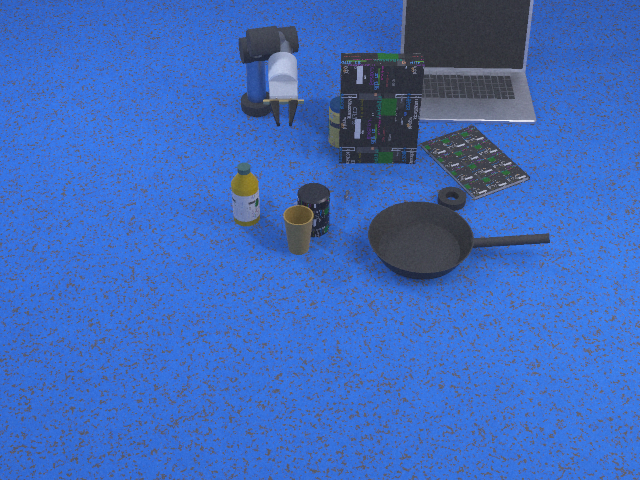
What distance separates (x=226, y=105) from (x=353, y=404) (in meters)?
1.060

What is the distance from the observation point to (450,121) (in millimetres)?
2601

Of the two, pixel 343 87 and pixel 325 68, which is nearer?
pixel 343 87

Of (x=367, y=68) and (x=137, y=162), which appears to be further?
(x=137, y=162)

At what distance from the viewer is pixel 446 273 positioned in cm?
217.4

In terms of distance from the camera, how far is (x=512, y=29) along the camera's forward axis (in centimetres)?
271.0

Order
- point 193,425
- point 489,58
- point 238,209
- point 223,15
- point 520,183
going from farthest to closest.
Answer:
point 223,15 → point 489,58 → point 520,183 → point 238,209 → point 193,425

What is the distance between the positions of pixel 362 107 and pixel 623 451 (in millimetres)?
1001

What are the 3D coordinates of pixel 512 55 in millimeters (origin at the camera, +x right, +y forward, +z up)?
(541, 2745, 519)

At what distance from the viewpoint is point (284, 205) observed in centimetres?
235.5

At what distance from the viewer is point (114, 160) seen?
8.130 feet

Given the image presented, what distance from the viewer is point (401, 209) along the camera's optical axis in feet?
7.534

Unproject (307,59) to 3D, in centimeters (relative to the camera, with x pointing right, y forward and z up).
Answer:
(-3.6, 282.9, 52.3)

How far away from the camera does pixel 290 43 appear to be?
7.955ft

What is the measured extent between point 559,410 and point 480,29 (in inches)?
47.96

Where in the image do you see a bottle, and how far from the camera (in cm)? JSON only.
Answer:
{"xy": [245, 196], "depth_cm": 223.6}

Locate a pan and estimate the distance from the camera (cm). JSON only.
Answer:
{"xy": [430, 239], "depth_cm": 226.4}

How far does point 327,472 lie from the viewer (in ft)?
5.918

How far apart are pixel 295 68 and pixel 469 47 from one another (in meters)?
0.612
